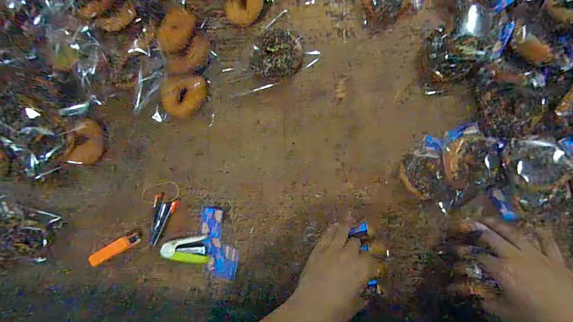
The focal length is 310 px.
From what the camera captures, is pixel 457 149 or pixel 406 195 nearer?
pixel 457 149

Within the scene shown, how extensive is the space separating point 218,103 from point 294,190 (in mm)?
218

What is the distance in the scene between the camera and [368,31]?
545 millimetres

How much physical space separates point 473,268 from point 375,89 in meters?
0.317

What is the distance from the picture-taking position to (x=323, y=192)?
55.6 cm

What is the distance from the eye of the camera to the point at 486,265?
0.420 m

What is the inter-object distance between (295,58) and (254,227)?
316mm

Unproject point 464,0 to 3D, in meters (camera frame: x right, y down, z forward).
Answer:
(0.296, -0.268, 0.515)

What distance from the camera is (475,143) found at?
0.490 meters

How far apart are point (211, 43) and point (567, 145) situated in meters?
0.605

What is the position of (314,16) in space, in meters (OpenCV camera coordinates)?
(0.050, -0.260, 0.558)

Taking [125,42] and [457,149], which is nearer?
[457,149]

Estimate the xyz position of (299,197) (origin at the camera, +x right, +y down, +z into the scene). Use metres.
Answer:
(0.024, 0.067, 0.566)

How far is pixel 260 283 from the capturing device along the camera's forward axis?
21.93 inches

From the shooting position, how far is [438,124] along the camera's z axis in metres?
0.529

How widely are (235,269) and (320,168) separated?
0.244 meters

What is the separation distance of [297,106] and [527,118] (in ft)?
1.209

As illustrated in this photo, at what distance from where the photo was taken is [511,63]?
1.581ft

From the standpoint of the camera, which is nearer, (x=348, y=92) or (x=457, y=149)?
(x=457, y=149)

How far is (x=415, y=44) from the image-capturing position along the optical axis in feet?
1.734

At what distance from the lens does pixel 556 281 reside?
484 mm
